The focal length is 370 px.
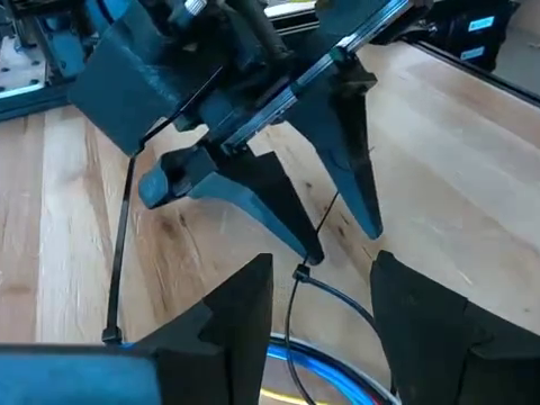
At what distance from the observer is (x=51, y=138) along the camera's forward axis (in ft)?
1.11

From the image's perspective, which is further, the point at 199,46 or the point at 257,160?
the point at 257,160

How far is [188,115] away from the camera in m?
0.18

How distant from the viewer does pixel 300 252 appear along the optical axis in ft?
0.67

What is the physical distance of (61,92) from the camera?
1.227 feet

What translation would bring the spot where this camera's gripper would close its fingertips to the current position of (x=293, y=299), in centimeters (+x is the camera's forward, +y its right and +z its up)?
(9.2, -0.2, -3.4)

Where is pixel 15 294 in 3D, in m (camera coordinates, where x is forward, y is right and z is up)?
(0.217, -0.149, -0.054)

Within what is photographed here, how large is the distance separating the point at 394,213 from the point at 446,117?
132 millimetres

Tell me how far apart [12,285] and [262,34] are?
0.20m

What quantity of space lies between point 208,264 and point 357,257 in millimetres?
89

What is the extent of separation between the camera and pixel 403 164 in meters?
0.27

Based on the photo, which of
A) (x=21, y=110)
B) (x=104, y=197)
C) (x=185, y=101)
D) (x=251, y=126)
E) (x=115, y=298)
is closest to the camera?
(x=185, y=101)

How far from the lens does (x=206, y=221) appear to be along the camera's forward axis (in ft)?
0.81

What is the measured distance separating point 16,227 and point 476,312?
288mm

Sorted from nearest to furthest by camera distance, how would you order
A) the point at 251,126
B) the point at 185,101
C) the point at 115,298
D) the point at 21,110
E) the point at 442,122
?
1. the point at 185,101
2. the point at 251,126
3. the point at 115,298
4. the point at 442,122
5. the point at 21,110

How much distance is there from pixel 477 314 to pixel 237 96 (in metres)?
0.14

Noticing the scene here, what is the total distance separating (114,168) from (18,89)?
15.4 cm

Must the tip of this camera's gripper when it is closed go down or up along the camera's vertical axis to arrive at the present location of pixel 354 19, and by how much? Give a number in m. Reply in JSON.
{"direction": "up", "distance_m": 0.090}

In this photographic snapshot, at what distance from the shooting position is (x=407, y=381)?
0.08 metres

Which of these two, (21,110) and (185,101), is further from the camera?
(21,110)

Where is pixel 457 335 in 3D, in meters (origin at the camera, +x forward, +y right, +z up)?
(0.059, 0.031, -0.022)

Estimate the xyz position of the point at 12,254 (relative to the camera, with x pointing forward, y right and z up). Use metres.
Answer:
(0.240, -0.166, -0.034)

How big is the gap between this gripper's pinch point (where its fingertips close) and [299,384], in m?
0.09

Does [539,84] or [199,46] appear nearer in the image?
[199,46]

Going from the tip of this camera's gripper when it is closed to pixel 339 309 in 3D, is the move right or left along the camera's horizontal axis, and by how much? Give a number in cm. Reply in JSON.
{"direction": "right", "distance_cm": 2.3}

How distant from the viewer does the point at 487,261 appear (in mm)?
206

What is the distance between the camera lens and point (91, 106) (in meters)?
0.15
